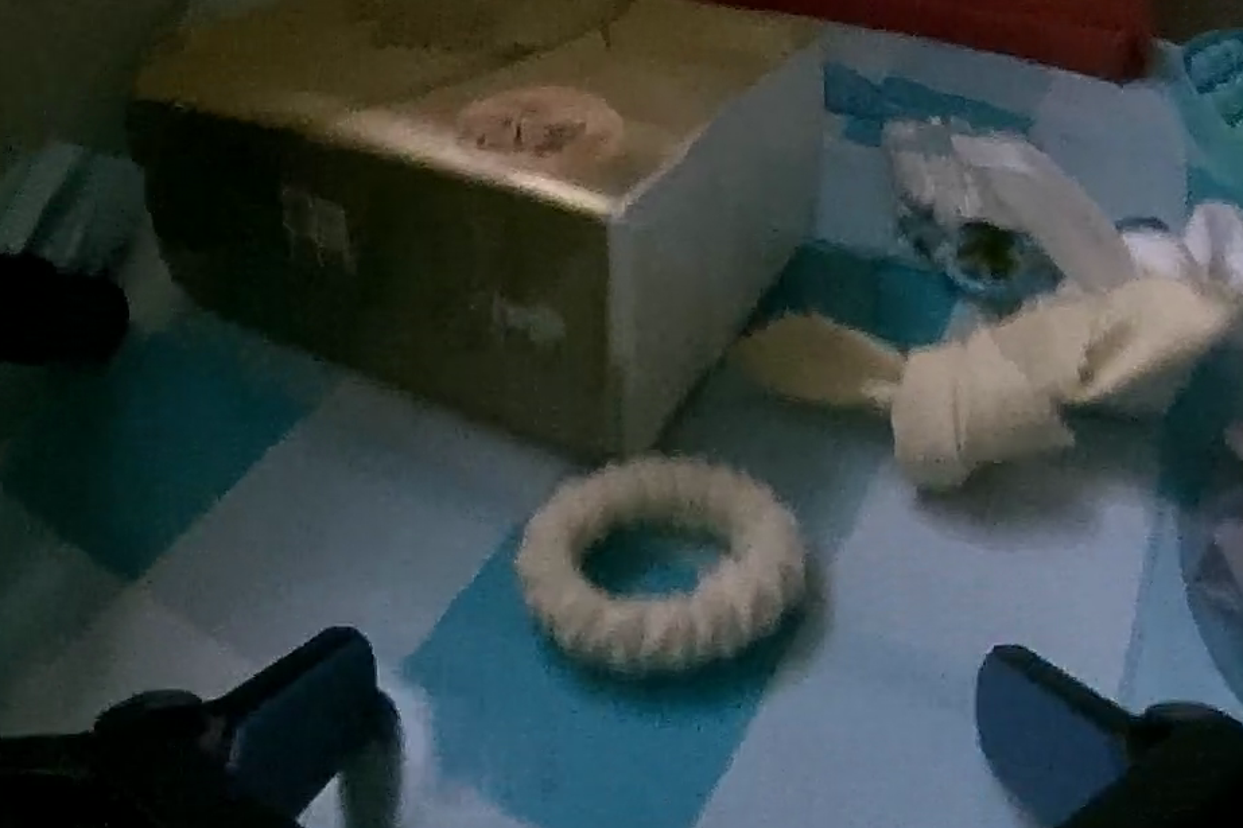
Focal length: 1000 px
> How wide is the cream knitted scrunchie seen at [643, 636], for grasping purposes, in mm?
47 millimeters
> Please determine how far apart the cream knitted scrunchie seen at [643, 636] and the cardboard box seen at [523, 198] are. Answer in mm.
73 millimeters
